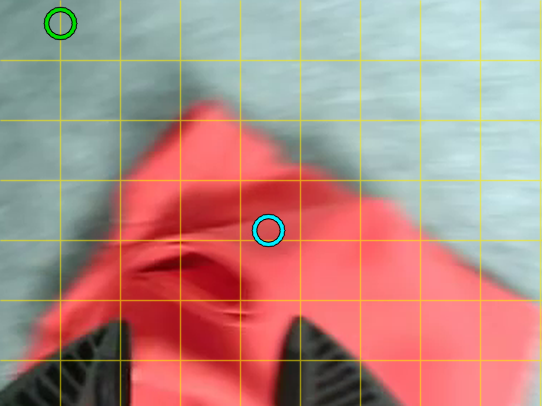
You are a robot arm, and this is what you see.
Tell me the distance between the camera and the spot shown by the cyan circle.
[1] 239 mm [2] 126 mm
1
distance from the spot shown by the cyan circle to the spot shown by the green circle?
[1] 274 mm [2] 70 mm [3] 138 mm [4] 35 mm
3
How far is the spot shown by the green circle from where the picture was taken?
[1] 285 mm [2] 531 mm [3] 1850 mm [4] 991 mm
1
